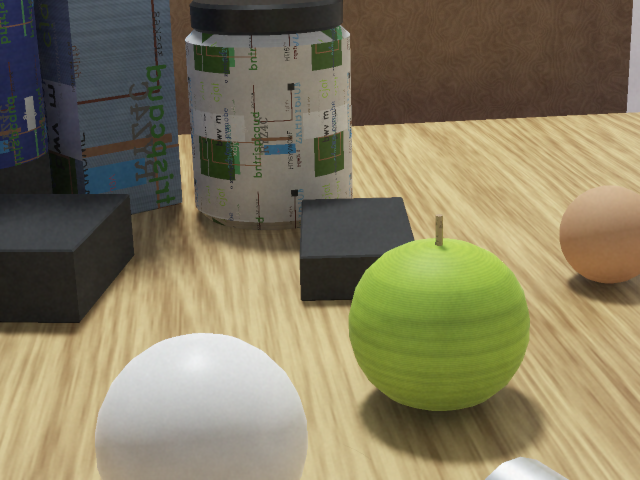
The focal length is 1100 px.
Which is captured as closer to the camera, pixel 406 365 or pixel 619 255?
pixel 406 365

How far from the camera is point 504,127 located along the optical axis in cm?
80.7

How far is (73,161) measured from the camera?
592 mm

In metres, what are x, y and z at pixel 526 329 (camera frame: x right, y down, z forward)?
(0.067, 0.029, 0.359)

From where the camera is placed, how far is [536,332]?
0.435 m

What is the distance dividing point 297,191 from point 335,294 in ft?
0.349

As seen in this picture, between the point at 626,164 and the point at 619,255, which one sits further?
the point at 626,164

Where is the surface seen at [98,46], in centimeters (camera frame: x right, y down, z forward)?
(-11.5, -10.1, 57.5)

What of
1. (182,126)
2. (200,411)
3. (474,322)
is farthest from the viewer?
(182,126)

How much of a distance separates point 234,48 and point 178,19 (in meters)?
0.363

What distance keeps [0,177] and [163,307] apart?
136 mm

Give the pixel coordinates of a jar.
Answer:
[268, 109]

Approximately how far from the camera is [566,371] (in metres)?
0.400

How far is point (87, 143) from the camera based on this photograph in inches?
22.95

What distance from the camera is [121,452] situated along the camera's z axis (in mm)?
275

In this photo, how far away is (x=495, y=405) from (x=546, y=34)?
61.4cm

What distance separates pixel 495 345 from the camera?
346 mm

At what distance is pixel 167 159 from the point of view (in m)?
0.617
